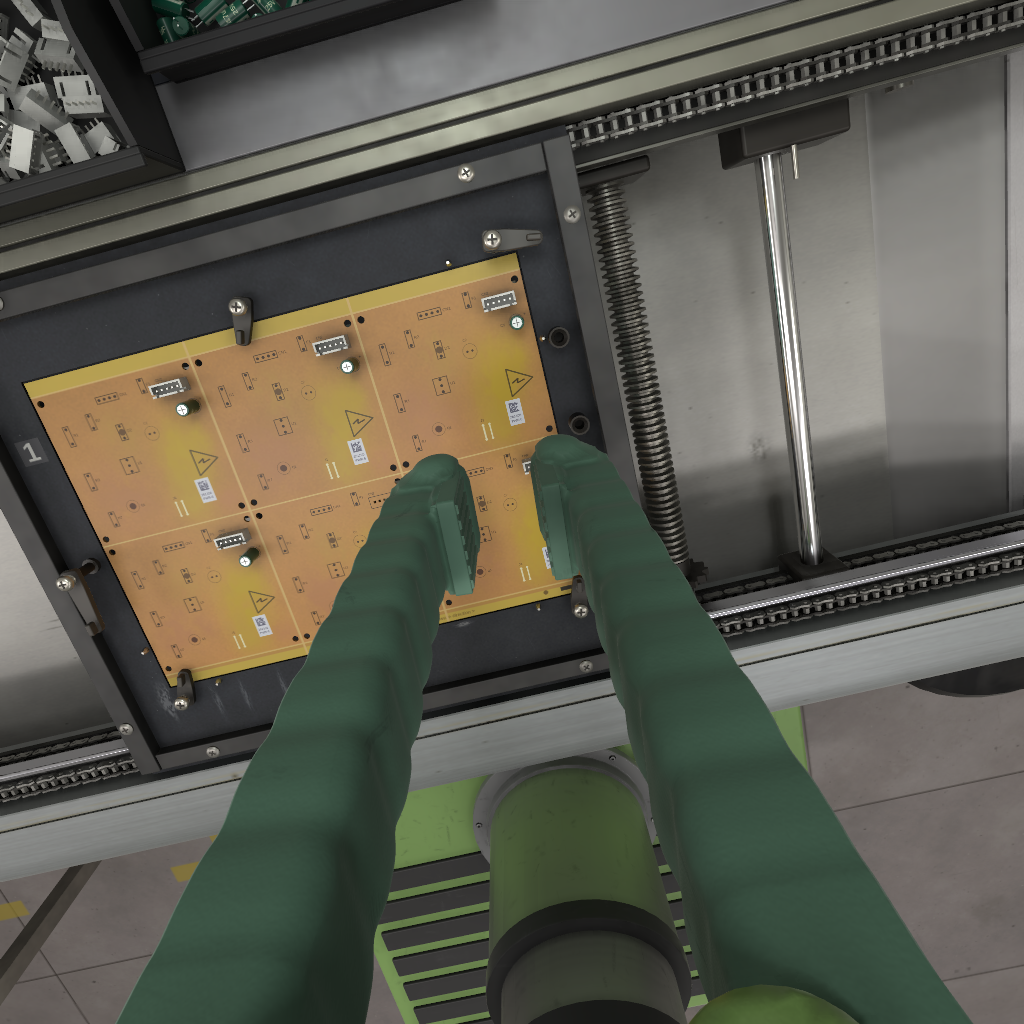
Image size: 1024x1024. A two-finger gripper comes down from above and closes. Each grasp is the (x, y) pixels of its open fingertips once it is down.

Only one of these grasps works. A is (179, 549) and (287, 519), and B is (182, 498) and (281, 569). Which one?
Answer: A

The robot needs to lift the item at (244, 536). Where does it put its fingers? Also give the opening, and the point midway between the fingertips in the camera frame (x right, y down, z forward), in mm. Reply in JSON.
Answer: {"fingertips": [[178, 553], [290, 520]], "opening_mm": 60, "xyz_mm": [-139, 13, 325]}

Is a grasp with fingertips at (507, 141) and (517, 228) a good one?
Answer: No

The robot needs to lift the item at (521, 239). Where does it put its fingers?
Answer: [[509, 202], [512, 280]]

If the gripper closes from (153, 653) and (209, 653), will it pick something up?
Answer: No

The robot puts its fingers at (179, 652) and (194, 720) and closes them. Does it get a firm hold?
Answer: No

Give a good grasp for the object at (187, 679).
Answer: [[159, 687], [214, 687]]

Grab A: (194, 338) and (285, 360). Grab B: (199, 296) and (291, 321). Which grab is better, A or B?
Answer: B

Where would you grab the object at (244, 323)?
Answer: [[217, 317], [269, 324]]

